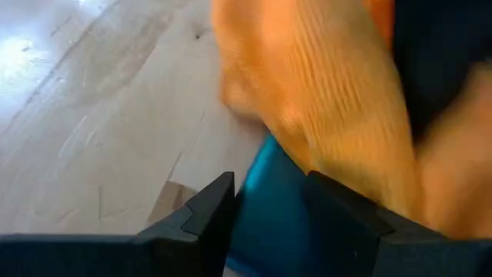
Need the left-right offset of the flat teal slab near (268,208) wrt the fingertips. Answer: 0.2 centimetres left.
